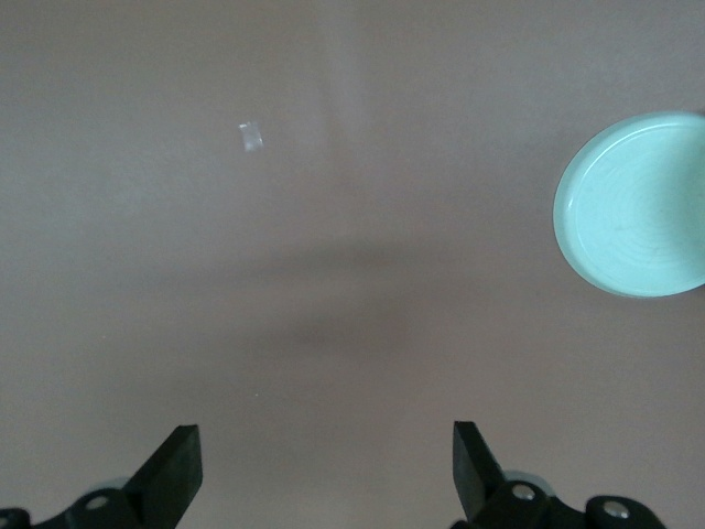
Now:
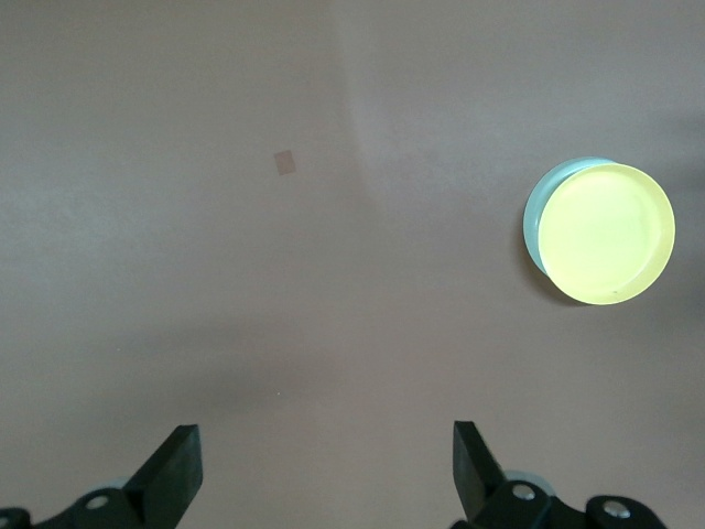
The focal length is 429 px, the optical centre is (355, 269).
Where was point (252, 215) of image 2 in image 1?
[220, 200]
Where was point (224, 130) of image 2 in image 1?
[183, 102]
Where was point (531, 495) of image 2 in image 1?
on the gripper
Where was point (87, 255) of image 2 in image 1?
[69, 242]
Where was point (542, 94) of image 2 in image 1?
[593, 19]
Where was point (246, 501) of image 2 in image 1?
[233, 495]
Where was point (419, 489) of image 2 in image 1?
[413, 512]
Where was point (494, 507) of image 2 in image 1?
on the gripper
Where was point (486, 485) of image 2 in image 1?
on the gripper
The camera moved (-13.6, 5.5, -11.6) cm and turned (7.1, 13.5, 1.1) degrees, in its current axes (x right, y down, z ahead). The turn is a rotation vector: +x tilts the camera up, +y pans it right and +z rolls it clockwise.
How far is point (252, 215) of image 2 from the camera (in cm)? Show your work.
Match in image 1: (220, 200)
Lens distortion: small
With the camera's turn undone = (220, 200) rotated by (-7.1, -13.5, -1.1) degrees = (99, 253)
Disparity in x = 99 - 252 = -153 px
Pixels from centre = 99 - 355 = -256 px
Depth = (focal length × move right - pixels from centre × move ahead) / disparity = (429 × (-13.6) - (-256) × (-11.6)) / (-153) = (-5834.4 - 2969.6) / (-153) = -8804 / (-153) = 57.5 cm
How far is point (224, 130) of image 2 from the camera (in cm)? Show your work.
Match in image 1: (183, 102)
Lens distortion: small
With the camera's turn undone = (183, 102) rotated by (-7.1, -13.5, -1.1) degrees = (58, 148)
Disparity in x = 58 - 224 = -166 px
Pixels from centre = 58 - 355 = -297 px
Depth = (focal length × move right - pixels from centre × move ahead) / disparity = (429 × (-13.6) - (-297) × (-11.6)) / (-166) = (-5834.4 - 3445.2) / (-166) = -9279.6 / (-166) = 55.9 cm
